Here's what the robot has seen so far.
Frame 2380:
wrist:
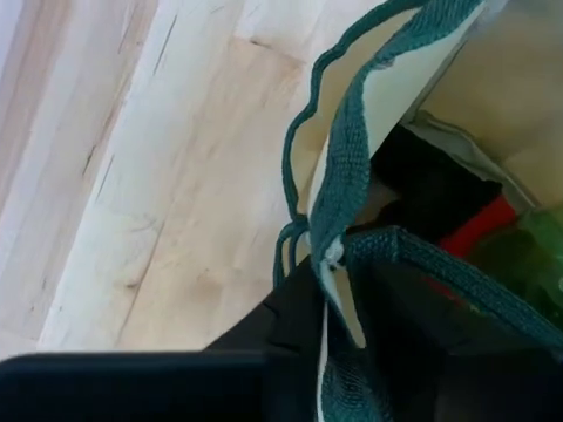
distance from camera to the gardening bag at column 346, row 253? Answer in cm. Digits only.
9.0
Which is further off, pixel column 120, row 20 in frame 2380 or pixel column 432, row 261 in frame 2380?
pixel column 120, row 20 in frame 2380
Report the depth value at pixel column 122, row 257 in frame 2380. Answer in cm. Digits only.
22.7
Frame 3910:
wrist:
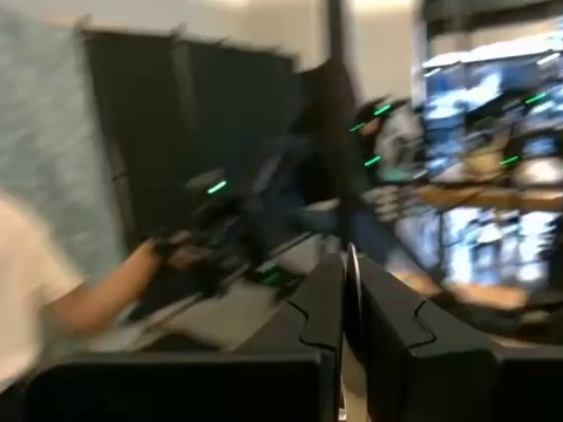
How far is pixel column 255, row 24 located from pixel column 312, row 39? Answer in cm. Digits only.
51.6
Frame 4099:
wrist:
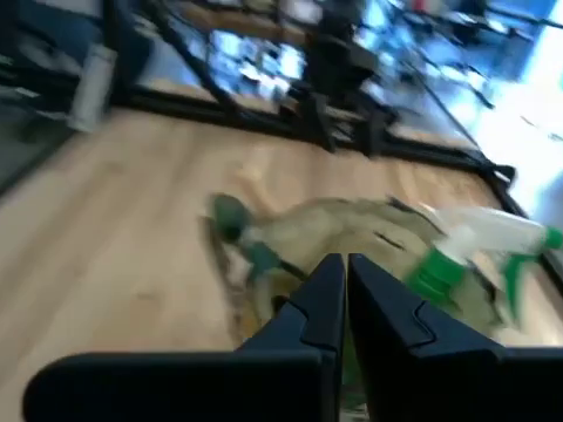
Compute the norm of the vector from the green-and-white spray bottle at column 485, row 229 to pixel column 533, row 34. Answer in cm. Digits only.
475.2
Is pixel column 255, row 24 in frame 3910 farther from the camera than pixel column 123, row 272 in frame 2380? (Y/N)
Y
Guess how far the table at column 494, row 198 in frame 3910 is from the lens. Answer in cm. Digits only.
150.2
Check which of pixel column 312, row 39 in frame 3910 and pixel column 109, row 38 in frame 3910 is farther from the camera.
pixel column 312, row 39 in frame 3910
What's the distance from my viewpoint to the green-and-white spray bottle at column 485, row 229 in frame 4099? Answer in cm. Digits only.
24.9
